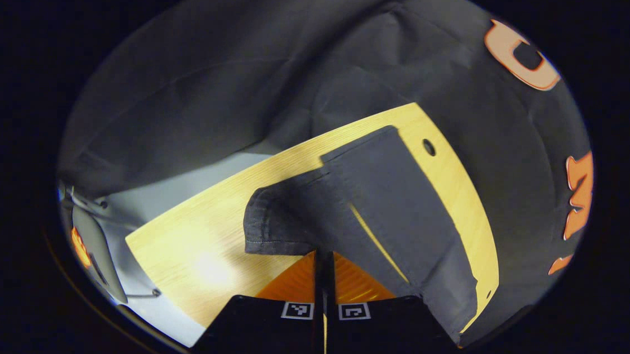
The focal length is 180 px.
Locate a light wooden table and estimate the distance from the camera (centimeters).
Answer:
(191, 243), 18.6 centimeters

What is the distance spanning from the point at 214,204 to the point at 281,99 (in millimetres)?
612

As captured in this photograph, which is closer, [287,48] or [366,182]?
[366,182]

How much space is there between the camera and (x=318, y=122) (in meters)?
0.813

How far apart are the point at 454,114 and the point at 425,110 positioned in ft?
0.409

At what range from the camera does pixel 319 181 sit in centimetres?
28.6

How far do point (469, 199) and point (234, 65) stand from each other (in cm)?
90.4

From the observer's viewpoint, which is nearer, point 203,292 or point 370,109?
point 203,292

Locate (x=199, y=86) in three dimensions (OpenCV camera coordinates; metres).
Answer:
(-0.356, -0.312, 0.390)

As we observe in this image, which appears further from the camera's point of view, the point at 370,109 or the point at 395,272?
the point at 370,109

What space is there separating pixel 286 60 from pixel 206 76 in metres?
0.268

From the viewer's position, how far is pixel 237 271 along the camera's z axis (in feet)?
0.630

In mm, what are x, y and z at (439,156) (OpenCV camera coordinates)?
(384, -74, 453)

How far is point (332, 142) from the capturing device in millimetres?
326

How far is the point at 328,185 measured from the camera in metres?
0.289

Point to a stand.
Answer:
(96, 243)

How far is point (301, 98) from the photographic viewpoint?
0.713 meters

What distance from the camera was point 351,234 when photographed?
0.877 ft

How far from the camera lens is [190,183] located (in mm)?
845
